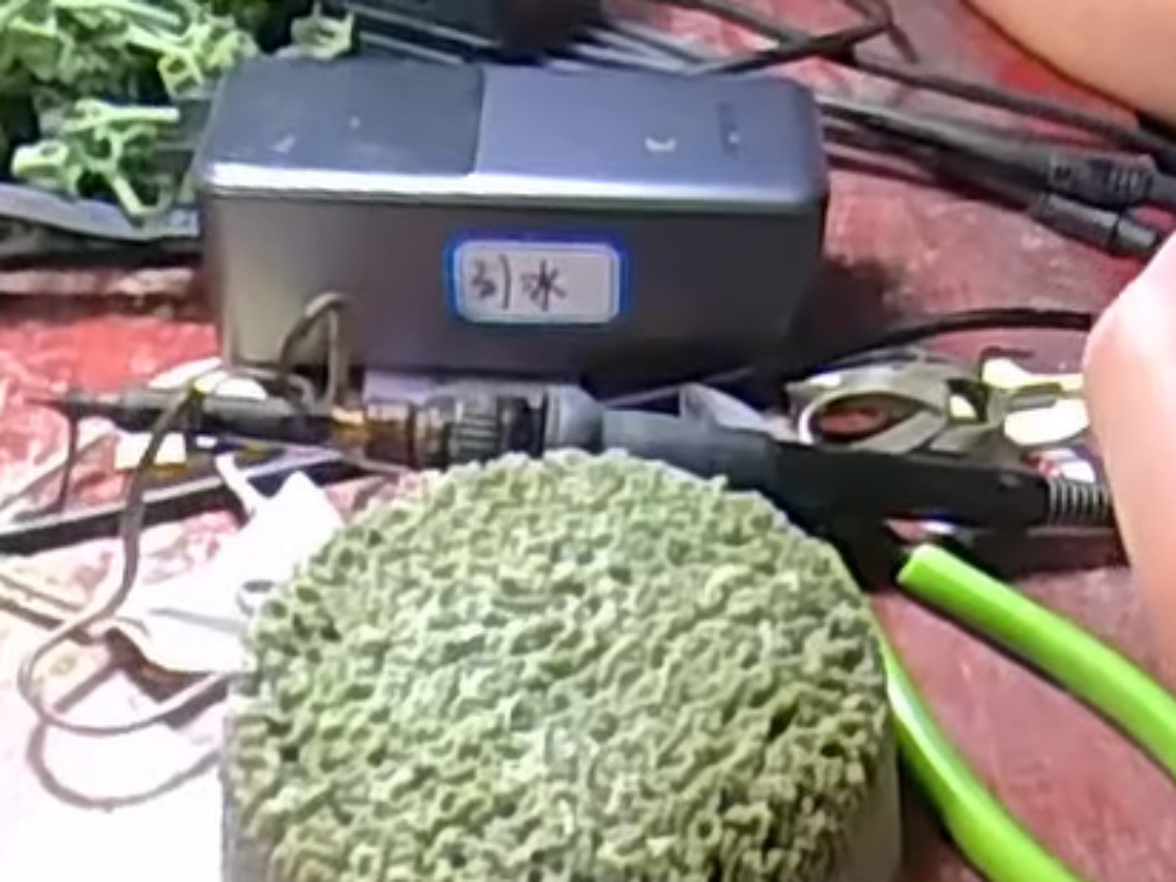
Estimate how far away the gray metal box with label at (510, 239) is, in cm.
40.5
